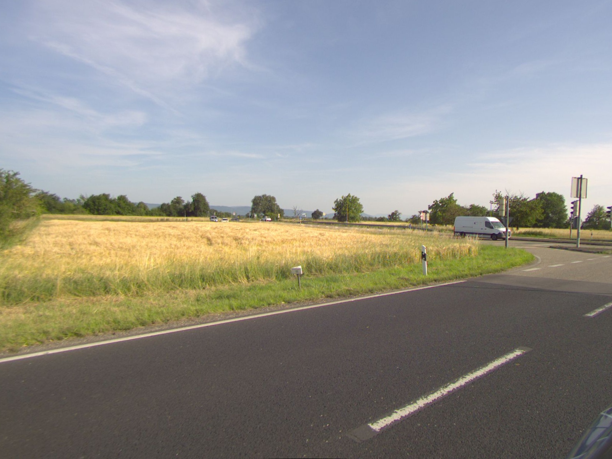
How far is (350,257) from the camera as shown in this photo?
14334 millimetres

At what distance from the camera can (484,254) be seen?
20.0m

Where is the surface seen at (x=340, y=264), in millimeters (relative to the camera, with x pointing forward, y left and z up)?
(13194, -1190, -1167)

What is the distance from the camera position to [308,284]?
30.8 feet

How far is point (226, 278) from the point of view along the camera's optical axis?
10.2 m

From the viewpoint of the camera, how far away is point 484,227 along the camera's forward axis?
43306 mm

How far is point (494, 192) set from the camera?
247ft

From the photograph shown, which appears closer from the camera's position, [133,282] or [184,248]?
[133,282]

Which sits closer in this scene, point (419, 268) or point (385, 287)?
point (385, 287)

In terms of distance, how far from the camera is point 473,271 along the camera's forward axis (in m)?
12.2

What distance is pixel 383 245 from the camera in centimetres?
1962

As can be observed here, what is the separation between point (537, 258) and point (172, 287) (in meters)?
17.8

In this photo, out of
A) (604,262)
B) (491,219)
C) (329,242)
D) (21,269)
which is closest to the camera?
(21,269)

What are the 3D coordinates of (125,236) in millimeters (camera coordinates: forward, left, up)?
(18994, 9001, -356)

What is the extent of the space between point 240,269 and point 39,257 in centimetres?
732

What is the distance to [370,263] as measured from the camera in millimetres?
14500

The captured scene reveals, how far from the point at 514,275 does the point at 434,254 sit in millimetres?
5730

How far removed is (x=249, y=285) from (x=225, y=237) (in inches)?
528

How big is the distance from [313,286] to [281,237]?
13.9 meters

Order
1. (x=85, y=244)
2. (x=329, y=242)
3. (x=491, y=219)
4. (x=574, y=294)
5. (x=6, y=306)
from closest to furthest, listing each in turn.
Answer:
(x=6, y=306), (x=574, y=294), (x=85, y=244), (x=329, y=242), (x=491, y=219)

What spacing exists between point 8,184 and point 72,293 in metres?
34.3

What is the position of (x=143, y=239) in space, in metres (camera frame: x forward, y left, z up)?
(18.49, 7.89, -0.45)

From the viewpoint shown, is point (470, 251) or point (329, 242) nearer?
point (470, 251)
